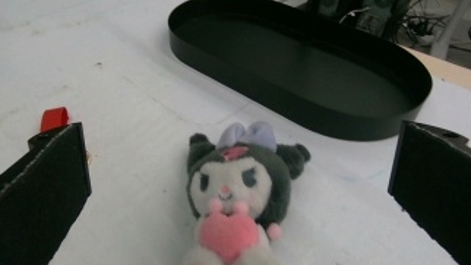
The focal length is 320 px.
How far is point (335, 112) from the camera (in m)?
0.26
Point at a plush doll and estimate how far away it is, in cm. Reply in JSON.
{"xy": [242, 170], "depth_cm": 18.4}
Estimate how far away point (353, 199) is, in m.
0.23
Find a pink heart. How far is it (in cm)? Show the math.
Pixel: (228, 233)
Opposite edges: (206, 216), (246, 246)
Span in the image = sqrt((246 - 206)**2 + (246 - 216)**2) = 50 px
Real span ~ 2.6 cm
Distance from the camera = focal length * real span / span in the image = 320 * 2.6 / 50 = 16.6 cm
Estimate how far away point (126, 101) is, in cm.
31.5
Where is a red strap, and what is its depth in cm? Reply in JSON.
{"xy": [54, 117], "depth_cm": 27.8}
